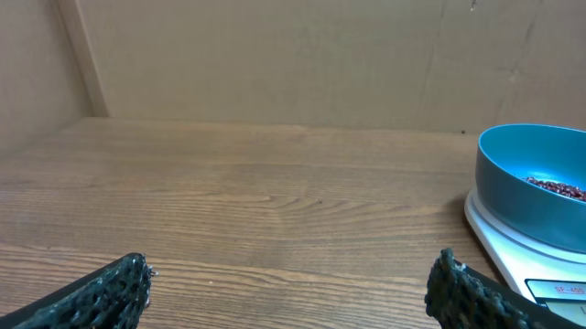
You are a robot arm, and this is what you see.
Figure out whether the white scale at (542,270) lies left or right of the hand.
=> Right.
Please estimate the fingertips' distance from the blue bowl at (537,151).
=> 15.8 inches.
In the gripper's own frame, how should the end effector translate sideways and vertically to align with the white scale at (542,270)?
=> 9.0 inches to the right; 5.2 inches down.
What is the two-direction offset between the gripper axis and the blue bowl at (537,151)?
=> 11.7 inches to the right; 2.8 inches down.
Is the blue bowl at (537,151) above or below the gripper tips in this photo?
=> Above.
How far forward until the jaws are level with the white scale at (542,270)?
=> 5.1 inches.
